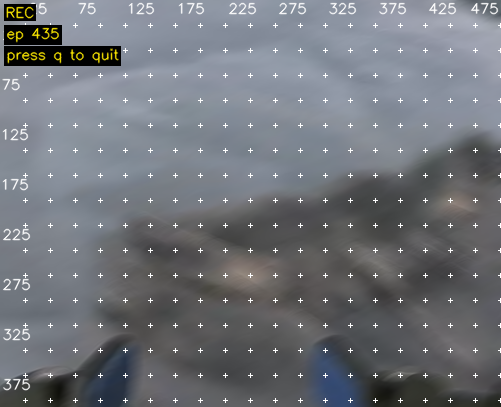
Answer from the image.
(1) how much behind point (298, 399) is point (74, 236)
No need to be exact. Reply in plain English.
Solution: The offset in depth of point (74, 236) relative to point (298, 399) is 9 centimeters.
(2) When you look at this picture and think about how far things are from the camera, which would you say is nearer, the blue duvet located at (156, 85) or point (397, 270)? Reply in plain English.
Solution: Comparing the blue duvet located at (156, 85) with point (397, 270), the nearer to the camera is point (397, 270).
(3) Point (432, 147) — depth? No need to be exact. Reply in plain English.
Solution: Relative to the camera, point (432, 147) sits at a depth of 45 centimeters.
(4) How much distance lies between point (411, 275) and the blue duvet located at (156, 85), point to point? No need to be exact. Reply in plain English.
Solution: The blue duvet located at (156, 85) lies at a distance from point (411, 275) of about 31 centimeters.
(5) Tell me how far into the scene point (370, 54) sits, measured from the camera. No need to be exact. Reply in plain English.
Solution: Seen from the camera, point (370, 54) lies at a depth of 56 centimeters.
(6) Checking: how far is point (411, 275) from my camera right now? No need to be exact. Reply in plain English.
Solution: The z-distance from the camera to point (411, 275) is 35 centimeters.
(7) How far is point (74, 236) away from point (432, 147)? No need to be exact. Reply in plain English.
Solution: Point (74, 236) and point (432, 147) sit about 30 centimeters from each other.
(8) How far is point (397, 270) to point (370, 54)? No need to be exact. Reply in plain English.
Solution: The 3D distance between point (397, 270) and point (370, 54) comes to 29 centimeters.
